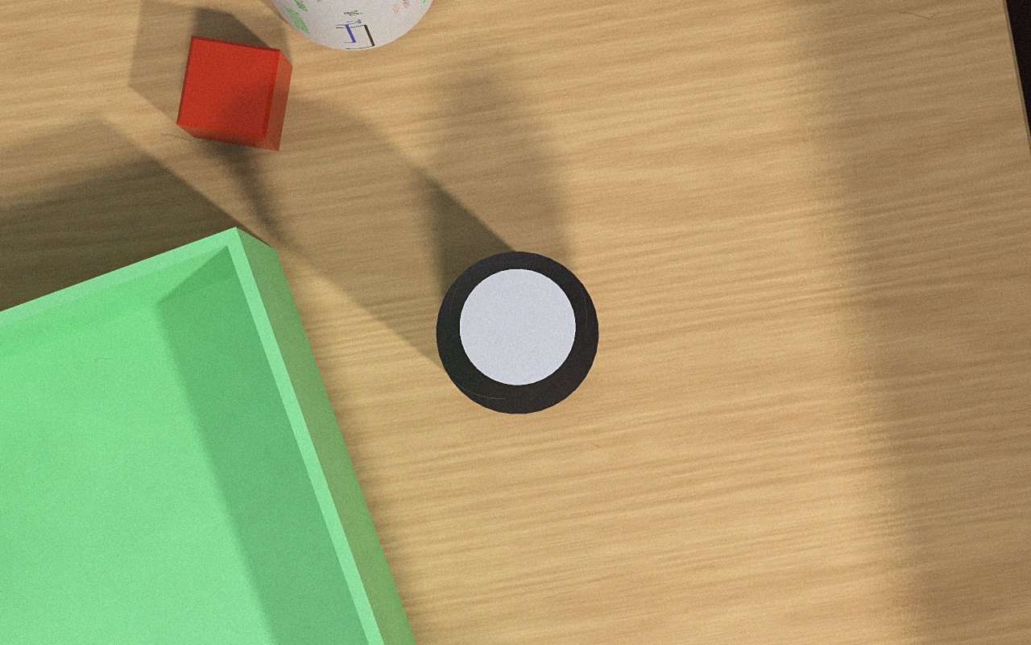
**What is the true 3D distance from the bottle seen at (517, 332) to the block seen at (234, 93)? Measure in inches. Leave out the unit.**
6.4

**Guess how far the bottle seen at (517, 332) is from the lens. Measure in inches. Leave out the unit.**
15.4

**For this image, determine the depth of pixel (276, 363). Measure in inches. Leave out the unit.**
17.7

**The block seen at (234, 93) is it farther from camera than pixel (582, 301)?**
Yes.

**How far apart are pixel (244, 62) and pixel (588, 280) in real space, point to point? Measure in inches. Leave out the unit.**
5.4

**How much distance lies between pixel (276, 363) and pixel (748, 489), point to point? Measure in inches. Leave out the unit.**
6.9

